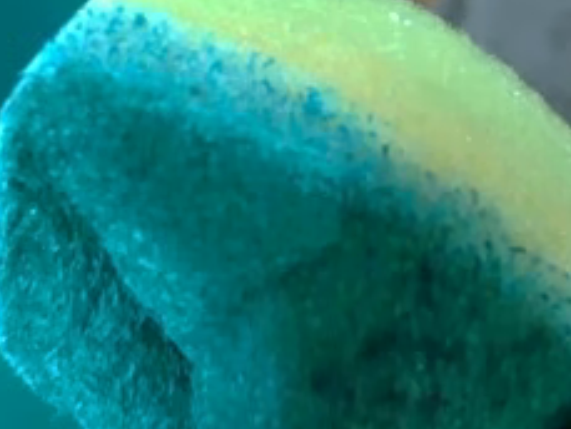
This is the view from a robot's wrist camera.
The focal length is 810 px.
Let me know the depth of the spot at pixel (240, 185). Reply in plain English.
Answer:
63 mm or so.
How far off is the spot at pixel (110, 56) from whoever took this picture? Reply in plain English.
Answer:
The camera is 64 mm from the spot at pixel (110, 56).
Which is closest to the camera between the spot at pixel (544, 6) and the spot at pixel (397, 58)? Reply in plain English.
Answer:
The spot at pixel (397, 58) sits closer.
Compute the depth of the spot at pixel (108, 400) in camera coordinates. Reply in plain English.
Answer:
Maybe 80 mm.
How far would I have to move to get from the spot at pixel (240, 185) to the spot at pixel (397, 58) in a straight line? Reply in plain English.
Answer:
About 18 mm, straight-line.
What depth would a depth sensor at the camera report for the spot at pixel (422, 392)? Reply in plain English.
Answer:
The depth is 67 mm.
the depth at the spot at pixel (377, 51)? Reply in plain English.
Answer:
It's about 69 mm away.
